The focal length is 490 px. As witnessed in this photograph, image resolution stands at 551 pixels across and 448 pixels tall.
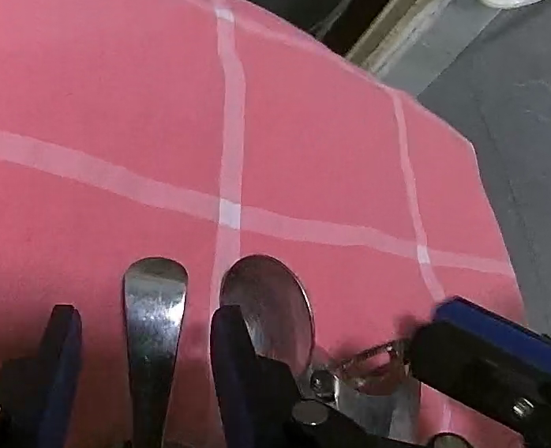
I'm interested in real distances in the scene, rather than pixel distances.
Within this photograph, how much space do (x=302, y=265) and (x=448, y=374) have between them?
64 millimetres

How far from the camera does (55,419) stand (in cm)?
7.8

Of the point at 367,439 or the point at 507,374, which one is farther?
the point at 507,374

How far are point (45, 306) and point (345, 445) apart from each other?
79 mm

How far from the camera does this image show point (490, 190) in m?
0.72

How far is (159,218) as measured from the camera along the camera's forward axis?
0.460ft

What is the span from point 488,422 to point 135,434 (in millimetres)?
167

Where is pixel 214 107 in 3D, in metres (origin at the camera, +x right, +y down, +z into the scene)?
(-0.021, -0.042, 0.171)

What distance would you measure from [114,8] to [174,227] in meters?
0.09

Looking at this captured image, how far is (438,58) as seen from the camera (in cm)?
79.3

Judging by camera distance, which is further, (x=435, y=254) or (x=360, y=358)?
(x=435, y=254)

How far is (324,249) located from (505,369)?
82mm

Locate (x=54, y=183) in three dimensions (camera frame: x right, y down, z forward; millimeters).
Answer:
(-59, -11, 120)

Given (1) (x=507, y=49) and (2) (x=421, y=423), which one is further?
(1) (x=507, y=49)

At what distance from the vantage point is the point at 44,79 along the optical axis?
5.10 inches

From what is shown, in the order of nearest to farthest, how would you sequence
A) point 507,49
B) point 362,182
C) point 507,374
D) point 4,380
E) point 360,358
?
point 4,380, point 507,374, point 360,358, point 362,182, point 507,49

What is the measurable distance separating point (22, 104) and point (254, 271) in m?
0.09

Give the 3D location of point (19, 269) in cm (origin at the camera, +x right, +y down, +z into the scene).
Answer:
(-6.2, 1.2, 10.7)

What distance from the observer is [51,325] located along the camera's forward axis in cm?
9.6

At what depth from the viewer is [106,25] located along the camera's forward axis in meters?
0.16

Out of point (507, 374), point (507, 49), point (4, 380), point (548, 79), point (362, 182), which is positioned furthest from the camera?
point (507, 49)

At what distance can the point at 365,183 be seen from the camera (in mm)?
209

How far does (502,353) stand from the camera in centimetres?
12.6
